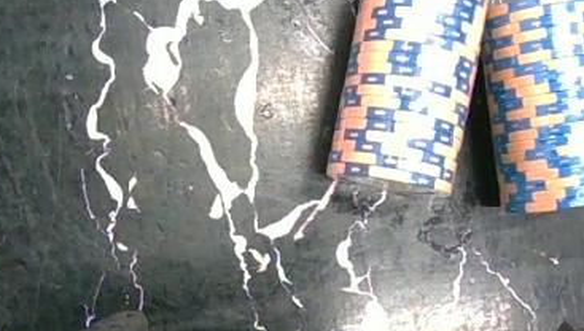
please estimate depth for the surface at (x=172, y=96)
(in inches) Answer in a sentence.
Measured from the camera, the surface at (x=172, y=96) is 8.9 inches away.

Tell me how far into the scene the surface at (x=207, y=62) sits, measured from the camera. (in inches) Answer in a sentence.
The distance from the camera to the surface at (x=207, y=62) is 9.0 inches.

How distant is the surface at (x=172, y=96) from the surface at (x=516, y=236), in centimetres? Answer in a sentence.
Measured point to point, the surface at (x=516, y=236) and the surface at (x=172, y=96) are 12.9 centimetres apart.

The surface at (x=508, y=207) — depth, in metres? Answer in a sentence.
The z-distance from the camera to the surface at (x=508, y=207) is 0.221 metres.

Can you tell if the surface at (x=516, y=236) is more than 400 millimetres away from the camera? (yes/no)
no

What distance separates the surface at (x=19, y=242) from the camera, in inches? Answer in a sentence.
The surface at (x=19, y=242) appears at a camera distance of 8.5 inches.

